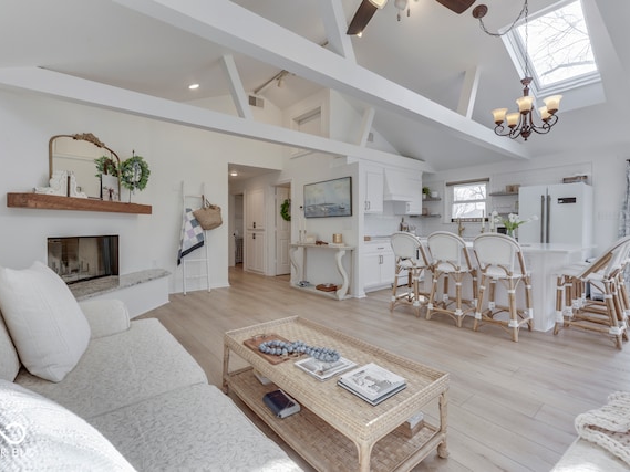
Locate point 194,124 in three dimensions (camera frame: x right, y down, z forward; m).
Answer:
(-1.28, -1.18, 3.16)

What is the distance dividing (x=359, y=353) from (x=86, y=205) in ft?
11.2

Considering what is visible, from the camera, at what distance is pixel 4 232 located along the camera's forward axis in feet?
9.11

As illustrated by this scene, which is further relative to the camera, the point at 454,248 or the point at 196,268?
the point at 196,268

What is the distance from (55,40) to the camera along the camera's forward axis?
2274 mm

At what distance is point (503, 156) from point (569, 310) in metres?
3.06

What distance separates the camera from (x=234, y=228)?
8816 mm

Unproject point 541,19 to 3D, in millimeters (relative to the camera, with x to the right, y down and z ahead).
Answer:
(2515, -2411, 3443)

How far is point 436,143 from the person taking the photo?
562 centimetres

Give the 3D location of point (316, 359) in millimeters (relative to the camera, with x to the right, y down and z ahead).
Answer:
(2, 624, 1522)

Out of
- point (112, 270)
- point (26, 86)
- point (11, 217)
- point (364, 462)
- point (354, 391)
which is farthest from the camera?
point (112, 270)

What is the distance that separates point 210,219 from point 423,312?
3560 millimetres

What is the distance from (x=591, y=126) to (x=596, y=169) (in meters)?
0.71

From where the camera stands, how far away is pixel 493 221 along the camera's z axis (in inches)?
144

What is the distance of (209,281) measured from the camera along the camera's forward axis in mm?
5255

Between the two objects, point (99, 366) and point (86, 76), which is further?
point (86, 76)

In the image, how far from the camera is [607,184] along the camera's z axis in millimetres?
4571

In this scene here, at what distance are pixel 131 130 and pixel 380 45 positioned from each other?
3709 millimetres

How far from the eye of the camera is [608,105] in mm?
3975

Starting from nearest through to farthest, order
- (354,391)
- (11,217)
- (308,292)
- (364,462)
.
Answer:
(364,462)
(354,391)
(11,217)
(308,292)

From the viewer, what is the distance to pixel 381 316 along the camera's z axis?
3.69 m

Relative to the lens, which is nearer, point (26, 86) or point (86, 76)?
point (26, 86)

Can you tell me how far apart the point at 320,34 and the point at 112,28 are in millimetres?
2660
